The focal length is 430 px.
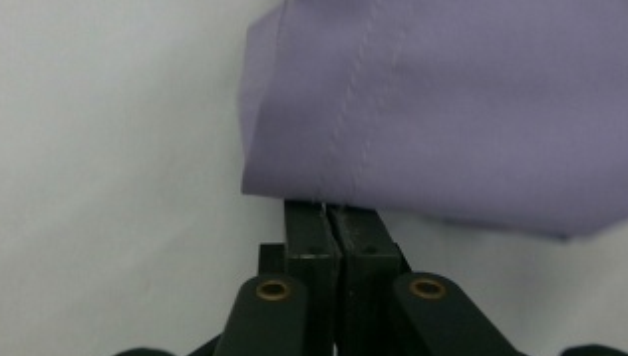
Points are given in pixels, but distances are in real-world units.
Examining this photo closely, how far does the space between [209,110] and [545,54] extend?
0.10 meters

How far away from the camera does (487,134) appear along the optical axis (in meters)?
0.09

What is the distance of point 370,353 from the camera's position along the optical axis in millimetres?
78

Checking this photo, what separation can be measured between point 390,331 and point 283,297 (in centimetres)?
2.0

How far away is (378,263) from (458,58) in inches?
1.66

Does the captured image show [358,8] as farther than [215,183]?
No

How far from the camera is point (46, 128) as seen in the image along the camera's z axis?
0.14 metres

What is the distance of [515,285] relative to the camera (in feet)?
0.42

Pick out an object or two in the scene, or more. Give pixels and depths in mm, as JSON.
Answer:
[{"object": "cloth", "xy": [466, 82], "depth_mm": 86}]

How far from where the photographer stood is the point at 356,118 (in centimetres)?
9.5

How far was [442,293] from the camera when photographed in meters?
0.07

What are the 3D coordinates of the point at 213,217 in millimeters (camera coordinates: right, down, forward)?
(-31, 12, 129)

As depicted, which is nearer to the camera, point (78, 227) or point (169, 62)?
point (78, 227)

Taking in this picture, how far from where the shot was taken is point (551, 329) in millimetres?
125

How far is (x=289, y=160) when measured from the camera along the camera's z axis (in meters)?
0.10

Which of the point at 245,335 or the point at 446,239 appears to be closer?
the point at 245,335

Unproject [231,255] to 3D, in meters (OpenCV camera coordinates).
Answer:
(-0.024, 0.023, 0.125)

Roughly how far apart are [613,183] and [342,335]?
57mm
